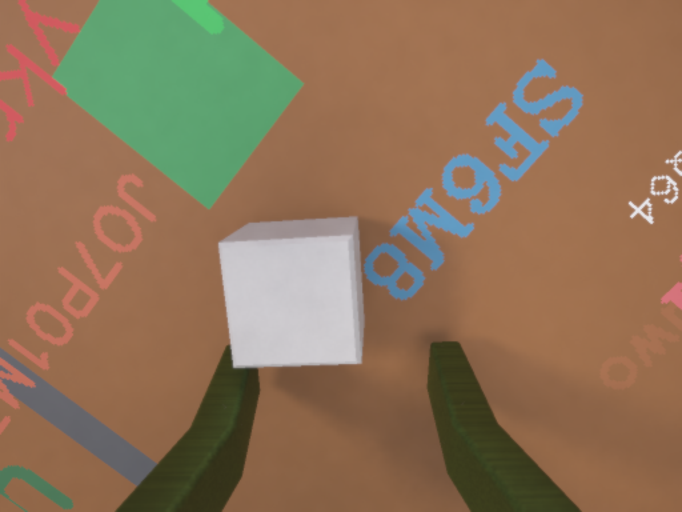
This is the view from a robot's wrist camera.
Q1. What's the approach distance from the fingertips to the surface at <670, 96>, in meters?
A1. 0.020 meters

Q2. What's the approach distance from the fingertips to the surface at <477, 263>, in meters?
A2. 0.013 meters

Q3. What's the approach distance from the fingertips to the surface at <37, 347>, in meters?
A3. 0.016 meters

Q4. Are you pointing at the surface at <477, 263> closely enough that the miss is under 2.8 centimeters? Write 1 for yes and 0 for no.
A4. 0

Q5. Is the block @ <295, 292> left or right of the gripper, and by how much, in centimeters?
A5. left: 1.1 centimeters

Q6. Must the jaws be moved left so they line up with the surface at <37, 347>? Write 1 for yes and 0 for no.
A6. 1

